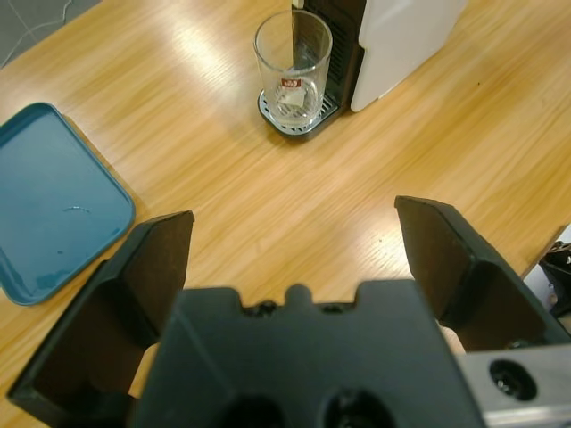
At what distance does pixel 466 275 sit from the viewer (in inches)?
2.96

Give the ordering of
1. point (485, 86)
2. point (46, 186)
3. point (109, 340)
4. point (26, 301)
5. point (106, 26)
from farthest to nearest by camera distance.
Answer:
point (106, 26) → point (485, 86) → point (46, 186) → point (26, 301) → point (109, 340)

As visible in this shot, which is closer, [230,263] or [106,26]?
[230,263]

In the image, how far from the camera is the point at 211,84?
0.360m

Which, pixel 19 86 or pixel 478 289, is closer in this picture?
pixel 478 289

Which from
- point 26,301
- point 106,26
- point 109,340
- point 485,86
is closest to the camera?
point 109,340

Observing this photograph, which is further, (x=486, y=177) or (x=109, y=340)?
(x=486, y=177)

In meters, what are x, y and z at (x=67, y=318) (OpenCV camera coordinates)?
(-0.053, 0.021, 0.062)

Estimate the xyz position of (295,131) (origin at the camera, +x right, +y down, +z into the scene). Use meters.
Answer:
(0.005, -0.118, 0.313)

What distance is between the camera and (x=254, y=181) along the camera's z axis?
32.5 centimetres

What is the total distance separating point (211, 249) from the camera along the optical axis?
305 millimetres

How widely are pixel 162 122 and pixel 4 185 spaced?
21.5cm

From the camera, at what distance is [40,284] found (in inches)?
11.64

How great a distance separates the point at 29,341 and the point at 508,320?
0.415 metres

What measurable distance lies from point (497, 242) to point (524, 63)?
275mm

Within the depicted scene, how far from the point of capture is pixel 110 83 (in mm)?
362

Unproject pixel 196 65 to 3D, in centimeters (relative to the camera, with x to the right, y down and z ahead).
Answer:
(-13.2, -23.1, 36.8)

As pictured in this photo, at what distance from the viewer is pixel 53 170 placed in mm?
328

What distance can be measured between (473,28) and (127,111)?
0.507 m

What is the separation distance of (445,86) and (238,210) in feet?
1.064

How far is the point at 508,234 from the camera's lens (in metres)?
0.306

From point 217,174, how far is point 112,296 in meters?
0.273

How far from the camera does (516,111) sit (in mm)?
347
